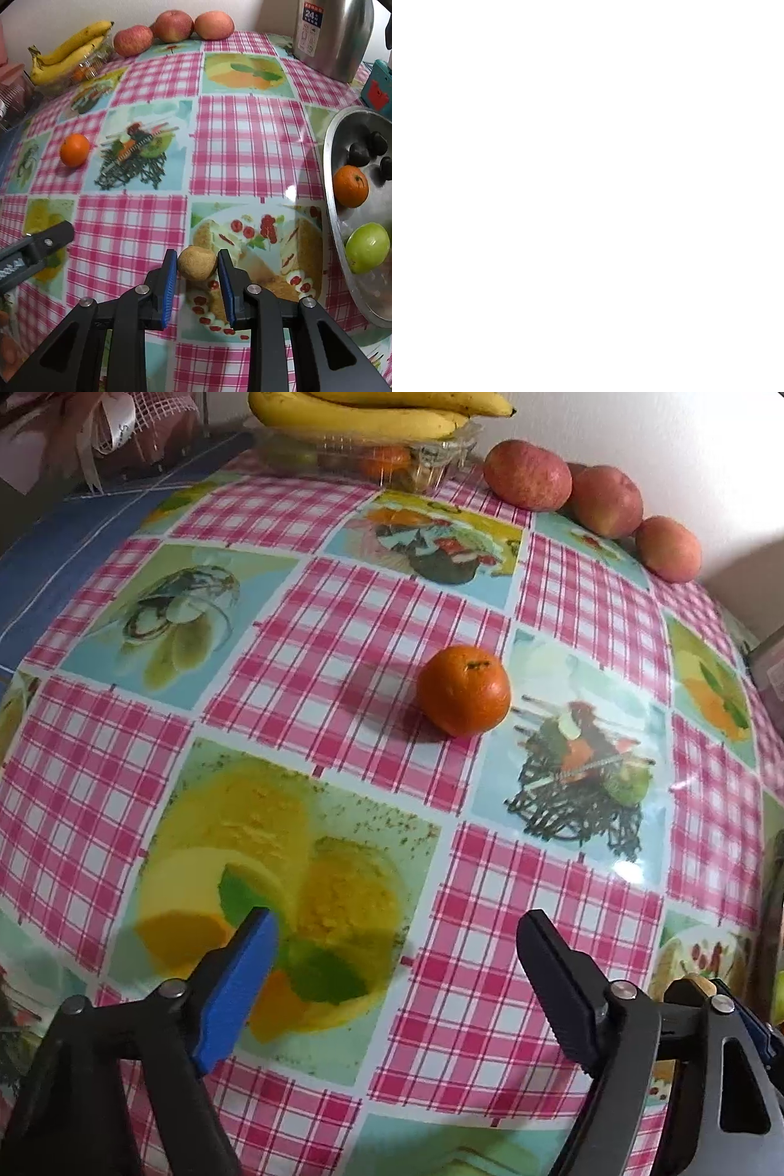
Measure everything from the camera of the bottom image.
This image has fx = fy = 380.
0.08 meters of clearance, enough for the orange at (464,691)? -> yes
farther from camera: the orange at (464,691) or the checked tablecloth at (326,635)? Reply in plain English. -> When the orange at (464,691) and the checked tablecloth at (326,635) are compared by camera distance, the farther is the checked tablecloth.
